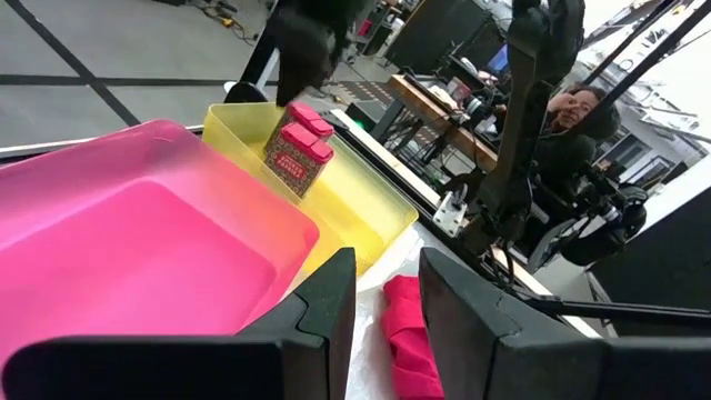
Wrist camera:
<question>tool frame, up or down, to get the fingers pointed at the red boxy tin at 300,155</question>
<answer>Shift down.</answer>
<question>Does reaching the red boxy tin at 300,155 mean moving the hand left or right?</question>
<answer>Hmm, left.</answer>
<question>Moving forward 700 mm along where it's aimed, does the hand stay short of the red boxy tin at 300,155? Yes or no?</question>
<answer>no</answer>
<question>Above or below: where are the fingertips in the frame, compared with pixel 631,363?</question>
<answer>The fingertips appear above pixel 631,363 in the frame.</answer>
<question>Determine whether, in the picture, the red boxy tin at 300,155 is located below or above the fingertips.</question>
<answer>The red boxy tin at 300,155 appears above the fingertips in the picture.</answer>
